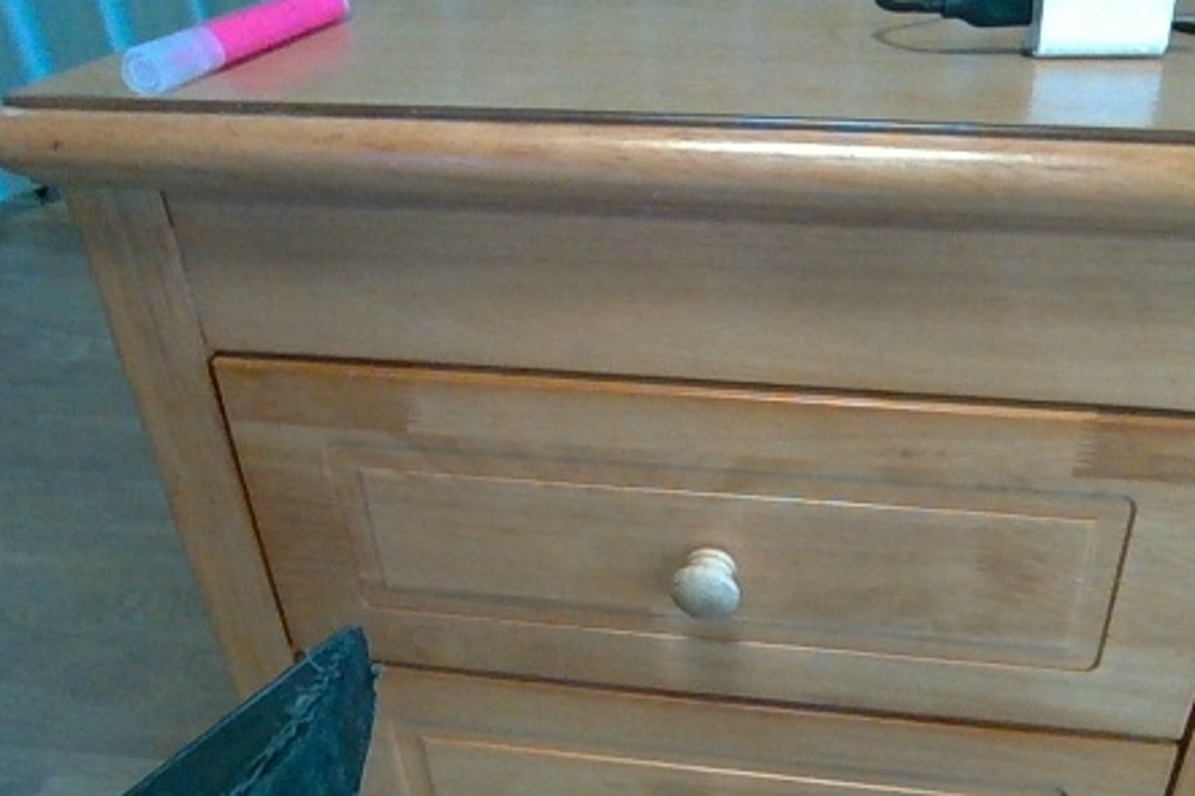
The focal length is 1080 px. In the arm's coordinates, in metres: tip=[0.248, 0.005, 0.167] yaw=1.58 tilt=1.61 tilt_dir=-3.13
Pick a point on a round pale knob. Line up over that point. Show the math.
Round pale knob: at (703, 583)
Where the gripper would land: below the image
Error right in the image: about -0.016 m
Error up in the image: about 0.233 m
Image right, in the arm's axes = (cos(yaw), sin(yaw)) = (cos(1.58), sin(1.58)) = (-0.009, 1.000)
Image up, in the arm's axes = (-sin(yaw), cos(yaw)) = (-1.000, -0.009)
Move = error right * image right + error up * image up = -0.016 * (-0.009, 1.000) + 0.233 * (-1.000, -0.009) = (-0.233, -0.018) m
Target = tip + move = (0.248, 0.005) + (-0.233, -0.018) = (0.015, -0.013) m
Distance to move = sqrt((-0.233)^2 + (-0.018)^2) = 0.234 m
Already lined up (within 0.02 m)? 0.234 >= 0.02, so no
